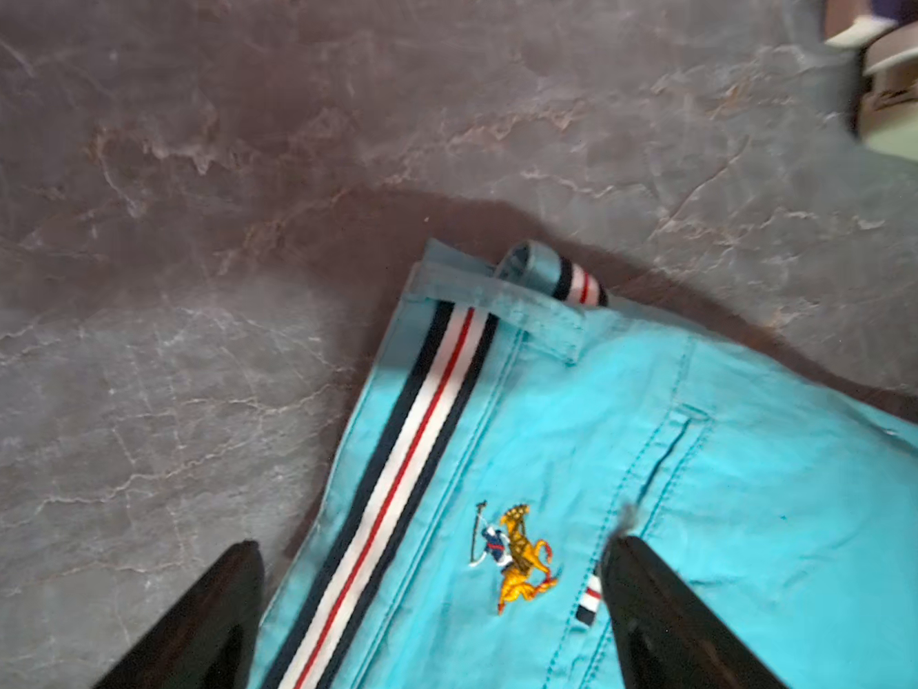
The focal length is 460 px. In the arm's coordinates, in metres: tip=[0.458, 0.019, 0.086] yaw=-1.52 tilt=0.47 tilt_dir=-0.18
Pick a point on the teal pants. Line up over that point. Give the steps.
Teal pants: pixel (709, 496)
Going straight down, the gripper lands at: (418, 471)
Gap right in the image ~ 0.099 m
Gap up in the image ~ -0.014 m
Image right, in the arm's axes = (cos(yaw), sin(yaw)) = (cos(-1.52), sin(-1.52)) = (0.051, -0.999)
Image up, in the arm's axes = (-sin(yaw), cos(yaw)) = (0.999, 0.051)
Move = gap right * image right + gap up * image up = 0.099 * (0.051, -0.999) + (-0.014) * (0.999, 0.051) = (-0.009, -0.100) m
New position = tip + move = (0.458, 0.019) + (-0.009, -0.100) = (0.449, -0.081) m
Length of the move = sqrt((-0.009)**2 + (-0.100)**2) = 0.100 m
Lined up before moving (within 0.02 m)? 0.100 >= 0.02, so no
